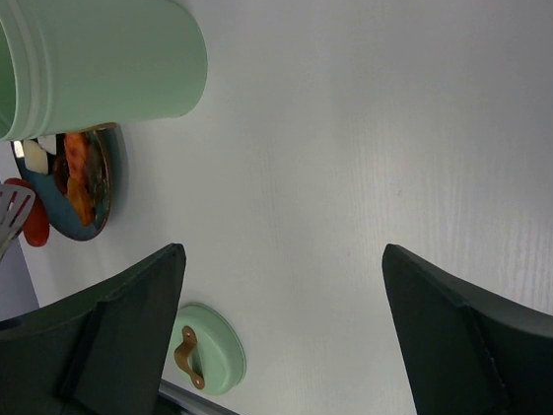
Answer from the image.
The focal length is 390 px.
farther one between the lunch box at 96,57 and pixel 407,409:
pixel 407,409
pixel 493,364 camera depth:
7.0 centimetres
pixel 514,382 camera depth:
6.3 centimetres
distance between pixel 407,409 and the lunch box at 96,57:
36.5 centimetres
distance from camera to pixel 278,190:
33.5 centimetres
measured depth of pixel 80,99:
25.8 centimetres
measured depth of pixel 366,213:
29.5 centimetres
